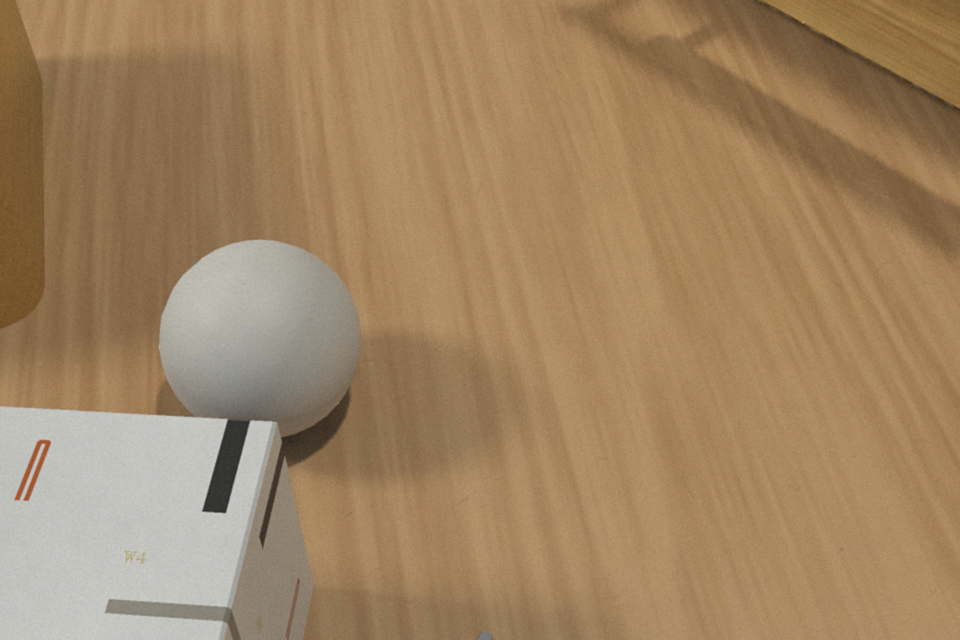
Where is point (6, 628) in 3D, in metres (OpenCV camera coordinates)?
(-0.089, 0.058, 0.245)

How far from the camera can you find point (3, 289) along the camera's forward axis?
381mm

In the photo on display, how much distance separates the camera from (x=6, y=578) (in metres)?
0.252

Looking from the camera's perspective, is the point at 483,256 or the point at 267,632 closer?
the point at 267,632

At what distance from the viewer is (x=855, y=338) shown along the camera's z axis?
37.8 cm

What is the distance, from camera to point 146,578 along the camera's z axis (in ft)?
0.825

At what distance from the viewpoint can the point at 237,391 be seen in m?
0.324

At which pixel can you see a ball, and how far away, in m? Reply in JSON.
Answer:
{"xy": [260, 336], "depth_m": 0.321}

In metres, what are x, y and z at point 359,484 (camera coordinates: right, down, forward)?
(-0.032, 0.044, 0.348)

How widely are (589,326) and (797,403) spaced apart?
0.064 meters

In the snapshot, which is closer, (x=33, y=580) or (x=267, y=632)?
(x=33, y=580)

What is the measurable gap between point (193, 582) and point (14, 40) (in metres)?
0.249

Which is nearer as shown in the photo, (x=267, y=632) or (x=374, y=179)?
(x=267, y=632)

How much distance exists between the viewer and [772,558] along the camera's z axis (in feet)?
1.080

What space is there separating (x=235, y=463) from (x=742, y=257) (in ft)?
0.634

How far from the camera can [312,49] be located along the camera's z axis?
18.91 inches

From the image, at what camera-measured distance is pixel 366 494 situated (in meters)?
0.345

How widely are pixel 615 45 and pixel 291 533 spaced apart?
0.252 metres
